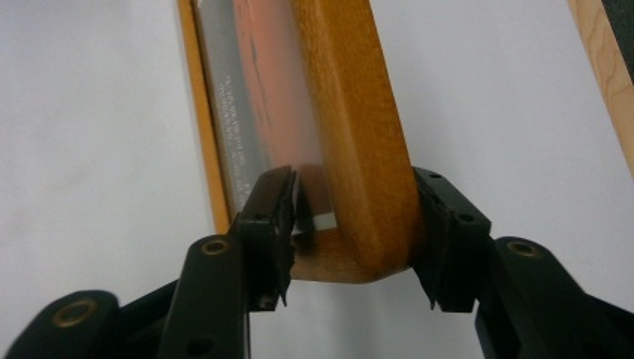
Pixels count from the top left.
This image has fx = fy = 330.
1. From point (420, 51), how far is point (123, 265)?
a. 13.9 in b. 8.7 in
b. 8.7 in
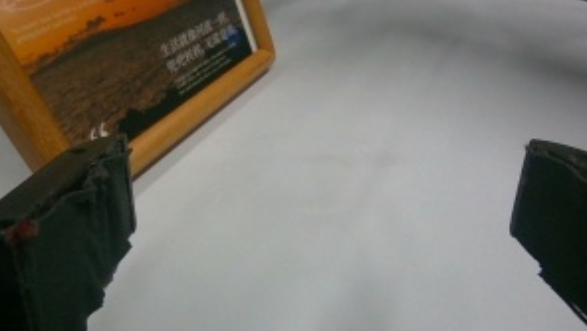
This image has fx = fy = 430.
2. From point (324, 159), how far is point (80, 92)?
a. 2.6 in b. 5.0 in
b. 5.0 in
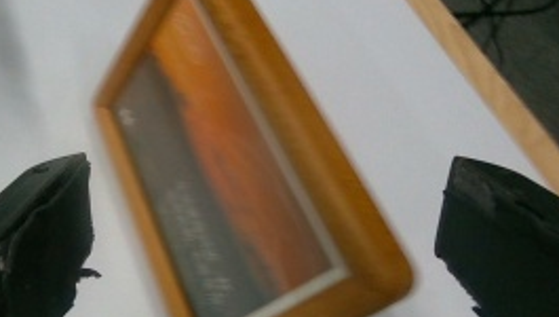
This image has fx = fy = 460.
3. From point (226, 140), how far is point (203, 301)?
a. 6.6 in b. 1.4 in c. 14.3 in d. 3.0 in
d. 3.0 in
